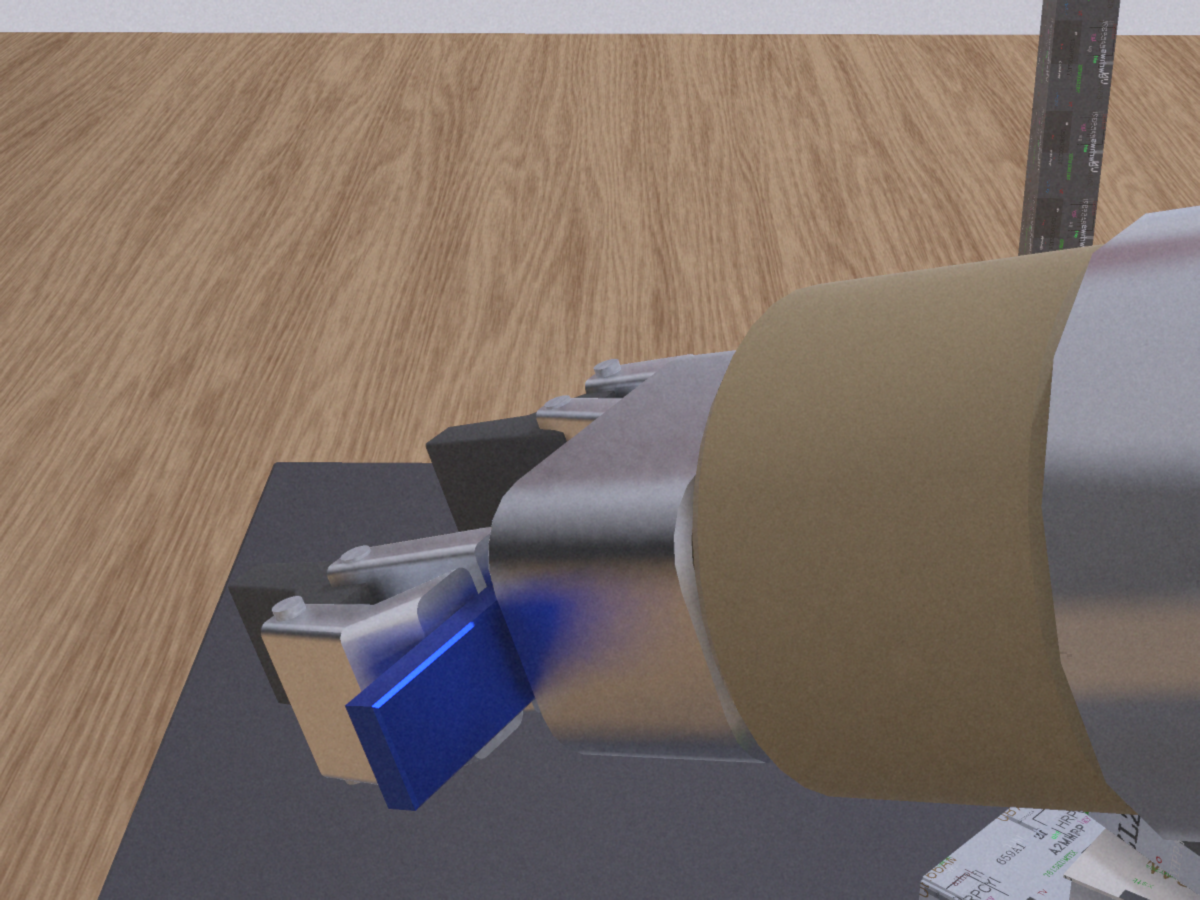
How much is the distance from pixel 60,433 to pixel 645,477 in centimetres? Format: JSON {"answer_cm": 233.3}
Please report the distance between the lens and pixel 645,477. Report lengths in centimetres. Format: JSON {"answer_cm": 24.5}
How far is pixel 60,433 from where the picture was taken in centimetres? Format: JSON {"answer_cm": 246.7}
